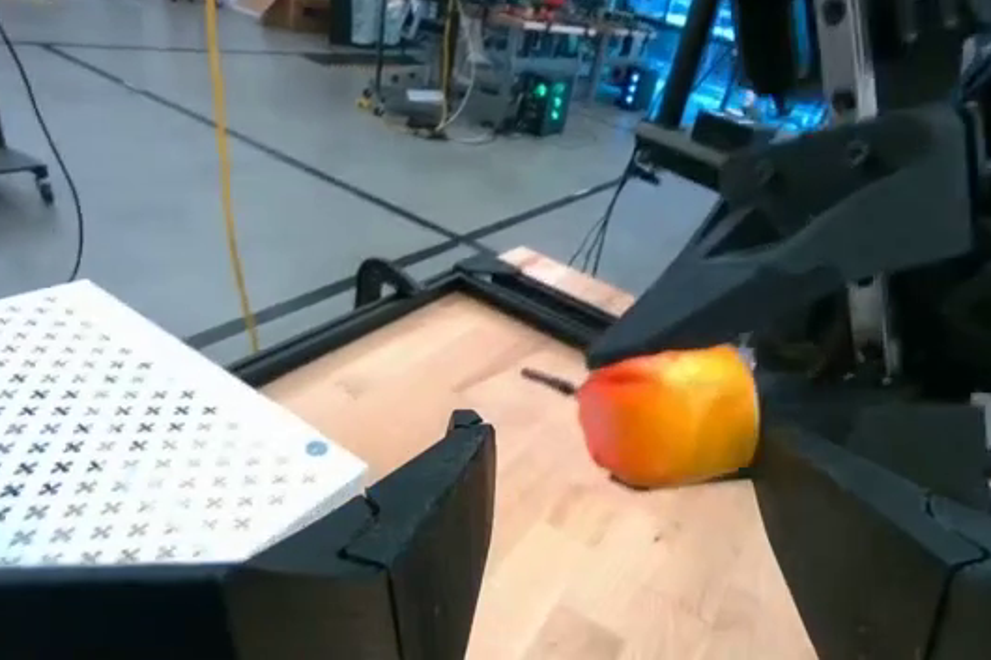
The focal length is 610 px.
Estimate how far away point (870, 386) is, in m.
0.144
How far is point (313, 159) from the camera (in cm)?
343.9
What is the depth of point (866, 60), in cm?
13.6
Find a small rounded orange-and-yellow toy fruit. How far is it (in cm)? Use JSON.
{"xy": [668, 402], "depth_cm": 9.8}
